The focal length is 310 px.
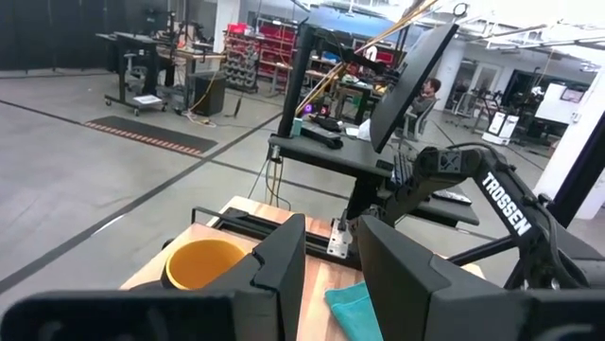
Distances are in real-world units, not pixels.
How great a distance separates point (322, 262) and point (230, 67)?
4.854m

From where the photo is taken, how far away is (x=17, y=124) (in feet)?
10.297

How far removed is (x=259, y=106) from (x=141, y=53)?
1.881m

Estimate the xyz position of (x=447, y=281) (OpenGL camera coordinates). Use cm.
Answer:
(2.8, -2.1, -6.1)

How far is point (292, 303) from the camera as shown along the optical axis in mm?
74

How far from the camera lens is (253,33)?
487.2cm

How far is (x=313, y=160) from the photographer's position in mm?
1218

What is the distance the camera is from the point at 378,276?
0.084m

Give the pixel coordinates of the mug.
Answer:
(203,265)

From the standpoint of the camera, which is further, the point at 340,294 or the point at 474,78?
the point at 474,78

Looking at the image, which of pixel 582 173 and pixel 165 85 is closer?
pixel 582 173

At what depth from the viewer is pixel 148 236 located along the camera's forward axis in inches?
77.82

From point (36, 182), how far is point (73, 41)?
298.8cm

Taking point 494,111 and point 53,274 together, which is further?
point 494,111

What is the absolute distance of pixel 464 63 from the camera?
484.4cm

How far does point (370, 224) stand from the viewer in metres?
0.095

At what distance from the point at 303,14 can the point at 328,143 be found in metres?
4.181

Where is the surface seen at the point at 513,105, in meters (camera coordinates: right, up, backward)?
(3.317, 1.085, -4.819)
